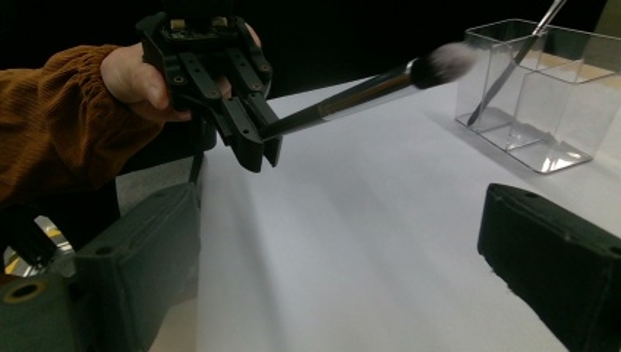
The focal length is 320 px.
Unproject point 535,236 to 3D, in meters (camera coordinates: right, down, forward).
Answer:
(0.052, 0.014, 0.073)

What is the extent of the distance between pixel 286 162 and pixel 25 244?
1.548 metres

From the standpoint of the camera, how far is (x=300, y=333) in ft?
0.661

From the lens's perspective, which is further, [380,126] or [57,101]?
[380,126]

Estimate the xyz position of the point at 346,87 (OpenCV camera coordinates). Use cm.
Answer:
(5.9, -14.3, 51.7)

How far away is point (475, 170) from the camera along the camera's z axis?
0.300m

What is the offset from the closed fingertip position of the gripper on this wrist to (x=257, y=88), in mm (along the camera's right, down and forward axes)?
(-41, -59, 81)

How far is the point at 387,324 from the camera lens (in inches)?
7.78

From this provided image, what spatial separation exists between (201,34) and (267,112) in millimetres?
79

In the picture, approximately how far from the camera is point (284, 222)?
0.935 ft

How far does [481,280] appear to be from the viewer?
0.211 m

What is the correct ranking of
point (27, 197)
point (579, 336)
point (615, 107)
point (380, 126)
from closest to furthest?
1. point (579, 336)
2. point (615, 107)
3. point (27, 197)
4. point (380, 126)

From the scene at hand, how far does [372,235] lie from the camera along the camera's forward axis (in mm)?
257

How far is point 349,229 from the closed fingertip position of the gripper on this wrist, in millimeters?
160

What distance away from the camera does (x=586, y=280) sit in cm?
6.2

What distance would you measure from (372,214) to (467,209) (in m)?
0.078

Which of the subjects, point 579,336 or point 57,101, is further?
point 57,101

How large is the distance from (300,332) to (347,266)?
5.8cm

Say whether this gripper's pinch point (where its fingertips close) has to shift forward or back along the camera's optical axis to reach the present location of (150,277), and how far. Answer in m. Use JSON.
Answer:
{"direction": "back", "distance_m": 0.049}

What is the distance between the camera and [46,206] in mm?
383

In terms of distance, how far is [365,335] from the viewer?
195 mm

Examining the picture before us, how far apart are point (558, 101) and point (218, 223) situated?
29.9 centimetres

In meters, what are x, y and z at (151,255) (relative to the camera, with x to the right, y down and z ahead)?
(-0.032, 0.016, 0.064)

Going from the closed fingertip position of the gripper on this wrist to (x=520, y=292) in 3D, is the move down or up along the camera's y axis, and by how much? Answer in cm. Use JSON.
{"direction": "down", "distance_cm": 2.3}

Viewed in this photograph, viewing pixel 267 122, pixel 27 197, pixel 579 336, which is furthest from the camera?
pixel 27 197

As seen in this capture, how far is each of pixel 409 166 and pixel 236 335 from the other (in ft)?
0.718
